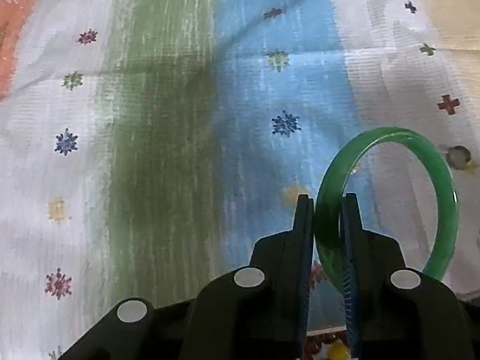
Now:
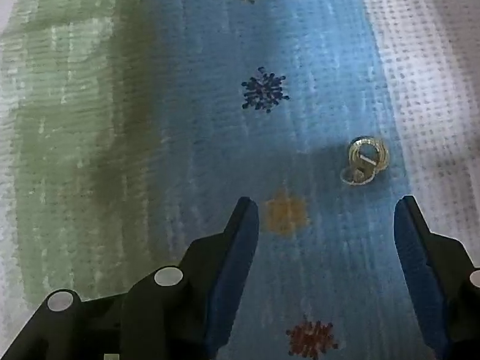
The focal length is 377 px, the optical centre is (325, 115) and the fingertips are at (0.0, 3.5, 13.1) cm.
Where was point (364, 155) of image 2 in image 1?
[345, 165]
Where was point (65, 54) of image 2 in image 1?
[151, 92]
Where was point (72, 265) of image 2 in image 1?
[153, 224]
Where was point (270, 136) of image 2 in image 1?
[288, 151]
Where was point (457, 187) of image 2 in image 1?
[402, 189]
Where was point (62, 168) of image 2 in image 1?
[149, 164]
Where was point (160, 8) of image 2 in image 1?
[219, 70]
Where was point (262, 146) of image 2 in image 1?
[283, 157]
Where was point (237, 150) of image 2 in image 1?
[268, 159]
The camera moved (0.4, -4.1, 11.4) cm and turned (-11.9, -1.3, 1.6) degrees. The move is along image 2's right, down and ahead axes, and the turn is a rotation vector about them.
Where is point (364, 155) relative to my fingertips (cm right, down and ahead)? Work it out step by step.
In image 1: (345, 165)
Lens distortion: small
With the camera's turn undone = (345, 165) rotated by (11.9, 1.3, -1.6) degrees = (354, 86)
Shift in y = 86 − 155 = -69 px
Pixels from centre = 86 − 115 = -29 px
Depth = (focal length × move down − pixels from centre × move ahead) ÷ shift = (377 × (-4.1) − (-29) × 11.4) ÷ (-69) = (-1545.7 − (-330.6)) ÷ (-69) = -1215.1 ÷ (-69) = 17.6 cm
Right of the camera = (x − centre x) × depth ÷ focal length = (364 − 325) × 17.6 ÷ 377 = 1.8 cm
Down from the camera = (y − centre y) × depth ÷ focal length = (155 − 115) × 17.6 ÷ 377 = 1.9 cm
From the fingertips = (right, down, depth) − fingertips = (1.8, 1.9, 17.6) − (0.0, 3.5, 13.1) = (1.8, -1.6, 4.5) cm
If I closed now, would that point be between the fingertips? no
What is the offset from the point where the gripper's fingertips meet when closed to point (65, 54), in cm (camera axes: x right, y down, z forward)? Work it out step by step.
In image 1: (151, 92)
Lens distortion: too large to triangulate
Estimated depth ≈ 16.8 cm
Right of the camera ≈ -14.2 cm
Down from the camera ≈ -3.4 cm
From the fingertips = (right, down, depth) − fingertips = (-14.2, -3.4, 16.8) − (0.0, 3.5, 13.1) = (-14.2, -6.9, 3.7) cm
If I closed now, would that point be between the fingertips? no
